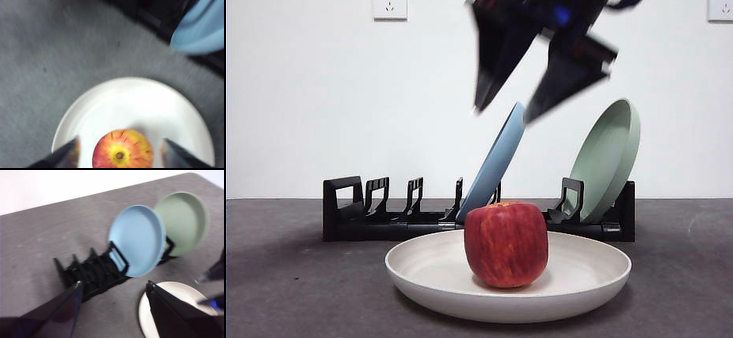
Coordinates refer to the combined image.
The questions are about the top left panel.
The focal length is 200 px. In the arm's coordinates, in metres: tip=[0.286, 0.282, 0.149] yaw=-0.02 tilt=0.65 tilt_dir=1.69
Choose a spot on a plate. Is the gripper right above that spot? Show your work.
Plate: pixel (109, 104)
Where the gripper would land: (130, 150)
Offset right in the image ≈ -0.030 m
Offset up in the image ≈ 0.063 m
Image right, in the arm's axes = (cos(yaw), sin(yaw)) = (cos(-0.02), sin(-0.02)) = (1.000, -0.020)
Image up, in the arm's axes = (-sin(yaw), cos(yaw)) = (0.020, 1.000)
Move = offset right · image right + offset up · image up = -0.030 · (1.000, -0.020) + 0.063 · (0.020, 1.000) = (-0.029, 0.064) m
Goal = tip + move = (0.286, 0.282) + (-0.029, 0.064) = (0.257, 0.346) m
Distance to move = √((-0.029)² + 0.064²) = 0.070 m
Lined up (within 0.02 m)? 0.070 ≥ 0.02, so no
